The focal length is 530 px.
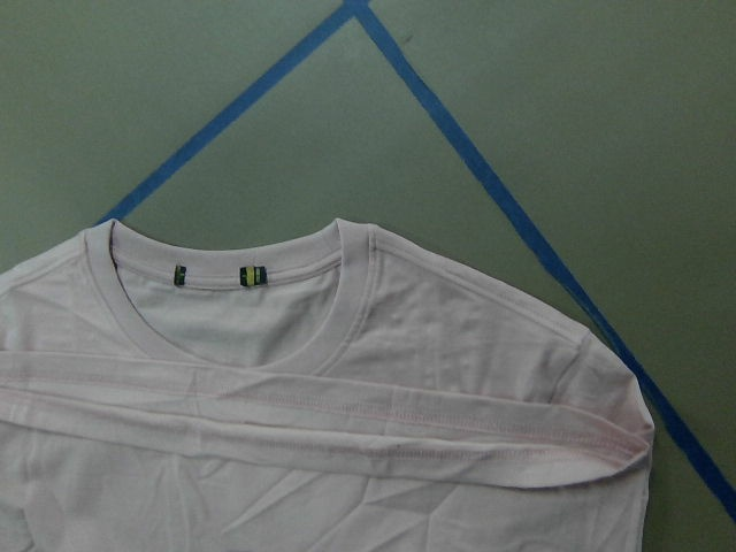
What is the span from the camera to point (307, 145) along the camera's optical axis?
0.324 m

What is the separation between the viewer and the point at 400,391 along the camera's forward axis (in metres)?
0.317

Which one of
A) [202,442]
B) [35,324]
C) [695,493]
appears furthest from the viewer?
[35,324]

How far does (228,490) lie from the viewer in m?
0.338

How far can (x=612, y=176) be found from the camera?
29.1cm

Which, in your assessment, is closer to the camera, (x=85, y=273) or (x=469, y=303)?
(x=469, y=303)

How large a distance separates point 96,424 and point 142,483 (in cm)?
5.0

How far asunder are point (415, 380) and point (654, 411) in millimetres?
131

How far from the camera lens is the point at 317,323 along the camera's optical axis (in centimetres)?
32.6

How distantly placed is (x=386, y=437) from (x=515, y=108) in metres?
0.205

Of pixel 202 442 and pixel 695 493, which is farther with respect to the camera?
pixel 202 442

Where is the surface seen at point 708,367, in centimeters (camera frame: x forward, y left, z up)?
(28.3, -18.1, -5.0)

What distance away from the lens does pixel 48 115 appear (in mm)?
359

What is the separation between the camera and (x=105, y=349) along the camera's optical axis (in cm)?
35.3

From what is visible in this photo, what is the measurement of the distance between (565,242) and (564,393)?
85 mm

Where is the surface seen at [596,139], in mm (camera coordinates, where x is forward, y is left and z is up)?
(292, -124, 74)

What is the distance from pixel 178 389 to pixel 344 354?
11.3 centimetres

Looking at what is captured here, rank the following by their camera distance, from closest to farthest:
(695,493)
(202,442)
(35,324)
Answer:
(695,493) → (202,442) → (35,324)

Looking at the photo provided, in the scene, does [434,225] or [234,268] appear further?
[234,268]

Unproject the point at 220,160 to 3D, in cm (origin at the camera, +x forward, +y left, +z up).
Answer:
(33.6, 9.4, 7.2)

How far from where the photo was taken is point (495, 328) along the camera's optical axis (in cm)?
30.5

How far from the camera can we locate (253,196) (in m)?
0.332

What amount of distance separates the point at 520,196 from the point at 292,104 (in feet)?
0.483
